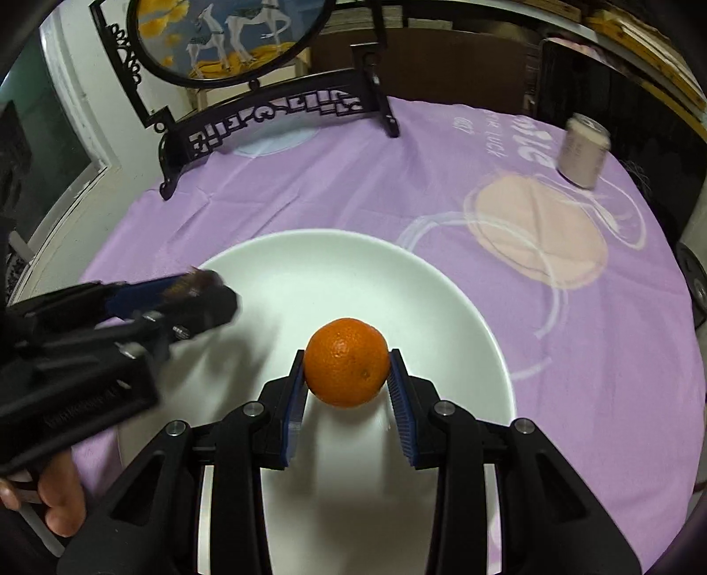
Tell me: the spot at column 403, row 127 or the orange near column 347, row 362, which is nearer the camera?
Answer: orange near column 347, row 362
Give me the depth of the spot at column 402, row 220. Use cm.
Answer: 23.5
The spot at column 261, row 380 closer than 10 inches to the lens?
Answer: yes
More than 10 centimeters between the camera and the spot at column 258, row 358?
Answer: yes
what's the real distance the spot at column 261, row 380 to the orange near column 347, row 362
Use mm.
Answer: 96
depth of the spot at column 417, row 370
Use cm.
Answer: 15.4
